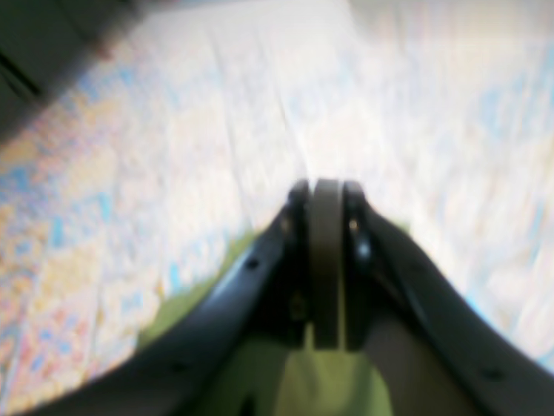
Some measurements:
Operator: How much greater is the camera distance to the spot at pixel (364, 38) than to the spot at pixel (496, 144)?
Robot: 17.4 centimeters
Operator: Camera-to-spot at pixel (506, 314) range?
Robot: 26.8 centimeters
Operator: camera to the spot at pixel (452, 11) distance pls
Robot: 47.8 centimeters
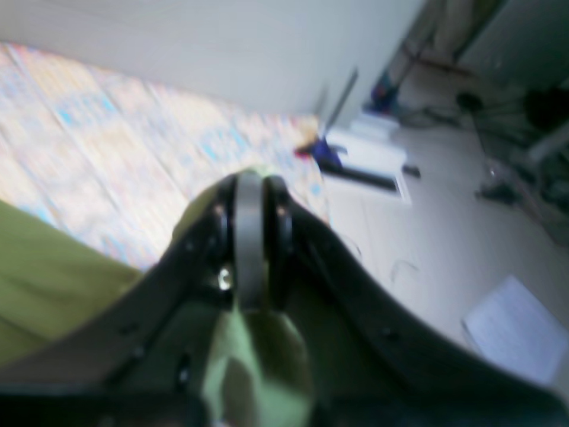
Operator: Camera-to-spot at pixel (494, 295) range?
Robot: 63.2 centimeters
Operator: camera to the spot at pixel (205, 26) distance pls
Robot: 55.1 centimeters
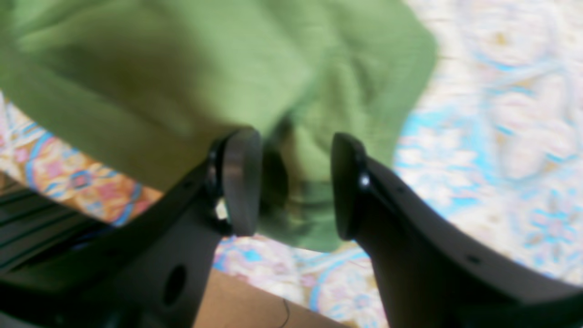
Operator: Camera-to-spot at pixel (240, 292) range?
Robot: 100.4 centimeters
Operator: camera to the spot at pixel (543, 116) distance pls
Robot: 19.9 centimeters
